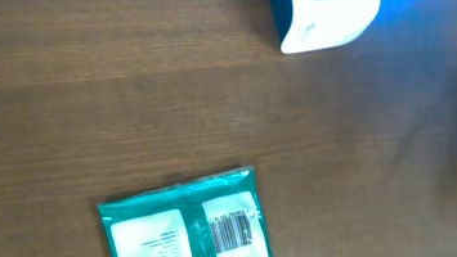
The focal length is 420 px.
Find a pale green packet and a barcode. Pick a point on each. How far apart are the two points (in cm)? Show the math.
Pale green packet: at (187, 234), depth ≈ 36.1 cm
Barcode: at (229, 225), depth ≈ 37.1 cm
Gap in the image plane ≈ 3.8 cm
Depth gap = 37.1 − 36.1 = 1.0 cm
Total distance = √(gap in the image plane² + depth gap²) = √(3.8² + 1.0²) = 3.9 cm
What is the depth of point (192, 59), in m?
0.402
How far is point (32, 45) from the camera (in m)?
0.372
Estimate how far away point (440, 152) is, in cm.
44.5
